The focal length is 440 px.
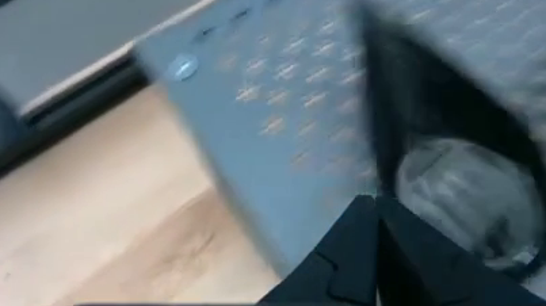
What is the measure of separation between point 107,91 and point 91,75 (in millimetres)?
19

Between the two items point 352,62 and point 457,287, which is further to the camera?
point 352,62

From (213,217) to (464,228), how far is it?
179 millimetres

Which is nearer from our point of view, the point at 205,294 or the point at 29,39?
the point at 205,294

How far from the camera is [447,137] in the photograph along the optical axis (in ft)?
0.431

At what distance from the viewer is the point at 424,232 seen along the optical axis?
8.0cm

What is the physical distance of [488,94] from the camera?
0.135m

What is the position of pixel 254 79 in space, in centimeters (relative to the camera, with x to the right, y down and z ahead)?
(-0.6, -2.5, 15.3)

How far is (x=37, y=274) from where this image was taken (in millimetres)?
271

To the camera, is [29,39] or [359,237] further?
[29,39]

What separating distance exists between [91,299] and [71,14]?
1.288 metres

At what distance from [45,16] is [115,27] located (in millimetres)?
219

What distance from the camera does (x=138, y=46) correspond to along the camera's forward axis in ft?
0.541

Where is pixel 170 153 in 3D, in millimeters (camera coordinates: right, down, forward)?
(-65, 0, 297)

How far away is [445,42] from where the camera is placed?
0.494ft

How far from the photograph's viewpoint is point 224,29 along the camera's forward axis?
0.165m

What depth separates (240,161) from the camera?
13.9 centimetres
